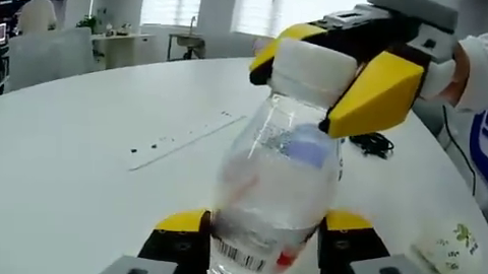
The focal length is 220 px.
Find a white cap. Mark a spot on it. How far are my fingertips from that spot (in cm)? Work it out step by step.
Where the fingertips would meet: pixel (260, 200), depth ≈ 12.4 cm
White cap: pixel (309, 69), depth ≈ 7.1 cm
Forward = object depth - fingertip depth = 7.1 - 12.4 = -5.3 cm
Right of the fingertips ≈ 1.8 cm
Down from the fingertips ≈ -6.7 cm
Total distance = √(forward² + right² + down²) = √((-5.3)² + 1.8² + (-6.7)²) = 8.7 cm
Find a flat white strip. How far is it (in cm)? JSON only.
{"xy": [187, 143], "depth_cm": 32.4}
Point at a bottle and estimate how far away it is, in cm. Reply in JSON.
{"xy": [273, 191], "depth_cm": 7.5}
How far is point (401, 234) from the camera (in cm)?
20.1
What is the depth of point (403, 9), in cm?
12.1
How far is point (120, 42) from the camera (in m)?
2.736
